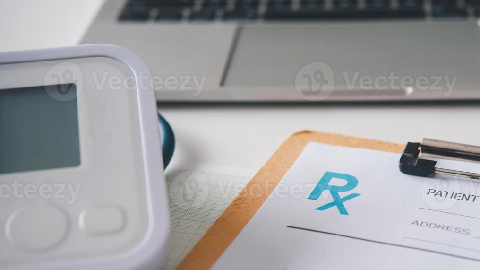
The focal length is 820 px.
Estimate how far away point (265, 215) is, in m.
0.332
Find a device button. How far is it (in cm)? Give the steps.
Pixel: (37, 228)
Endpoints: (5, 231), (67, 223)
Apparent size = sqrt((67 - 5)**2 + (231 - 223)**2) = 63 px
True size ~ 2.2 cm
Distance = focal length * true size / apparent size = 820 * 2.2 / 63 = 28.6 cm
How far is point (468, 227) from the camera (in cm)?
32.2
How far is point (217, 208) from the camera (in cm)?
33.9
